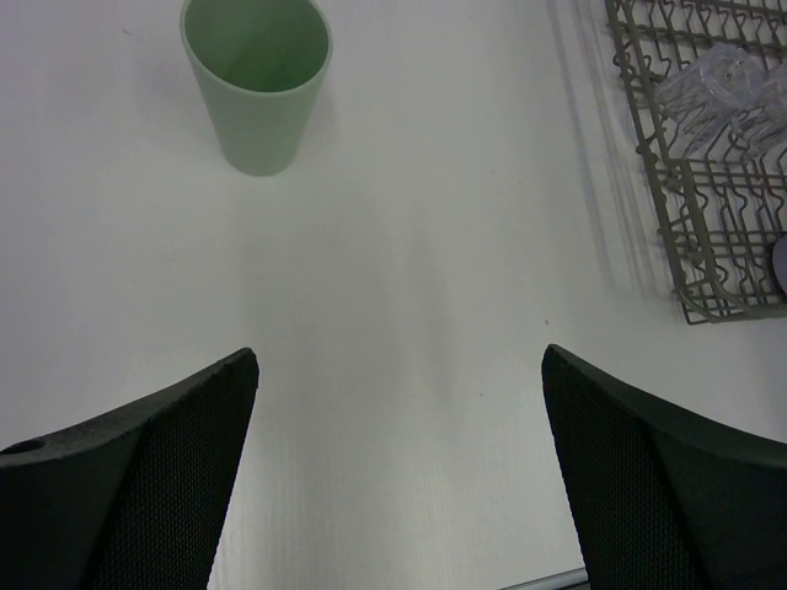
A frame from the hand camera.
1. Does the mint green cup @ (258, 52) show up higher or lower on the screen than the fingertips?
The mint green cup @ (258, 52) is higher in the photo.
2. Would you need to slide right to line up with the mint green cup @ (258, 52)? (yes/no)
no
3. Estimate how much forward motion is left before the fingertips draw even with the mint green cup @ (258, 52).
27.4 centimetres or so.
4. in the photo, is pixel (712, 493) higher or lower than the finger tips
In the photo, pixel (712, 493) appears lower than the finger tips.
